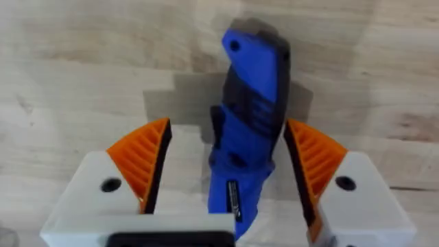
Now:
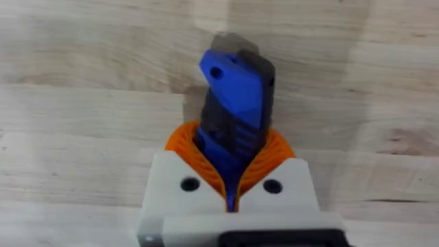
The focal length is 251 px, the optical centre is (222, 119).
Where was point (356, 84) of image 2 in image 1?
[369, 67]
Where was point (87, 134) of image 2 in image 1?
[111, 111]
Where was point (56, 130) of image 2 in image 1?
[82, 106]
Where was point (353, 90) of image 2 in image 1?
[366, 73]
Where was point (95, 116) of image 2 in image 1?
[119, 94]
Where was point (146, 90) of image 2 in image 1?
[170, 68]
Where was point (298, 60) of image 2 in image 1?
[315, 41]
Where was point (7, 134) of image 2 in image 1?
[35, 110]
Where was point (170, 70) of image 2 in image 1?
[194, 49]
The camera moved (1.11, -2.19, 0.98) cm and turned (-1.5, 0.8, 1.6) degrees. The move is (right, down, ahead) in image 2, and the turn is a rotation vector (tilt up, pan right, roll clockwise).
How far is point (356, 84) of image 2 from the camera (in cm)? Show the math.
Match in image 1: (369, 67)
Lens distortion: small
With the camera's turn undone = (369, 67) rotated by (1.5, -0.8, -1.6) degrees = (364, 57)
Disparity in y = 57 - 84 = -27 px
Pixels from centre = 57 - 119 = -62 px
Depth = (focal length * move down - pixels from centre * move ahead) / disparity = (251 * (-2.19) - (-62) * 0.98) / (-27) = (-549.69 - (-60.76)) / (-27) = -488.93 / (-27) = 18.1 cm
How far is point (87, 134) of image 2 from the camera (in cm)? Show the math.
Match in image 1: (111, 111)
Lens distortion: small
With the camera's turn undone = (111, 111) rotated by (1.5, -0.8, -1.6) degrees = (106, 108)
Disparity in y = 108 - 134 = -26 px
Pixels from centre = 108 - 119 = -11 px
Depth = (focal length * move down - pixels from centre * move ahead) / disparity = (251 * (-2.19) - (-11) * 0.98) / (-26) = (-549.69 - (-10.78)) / (-26) = -538.91 / (-26) = 20.7 cm
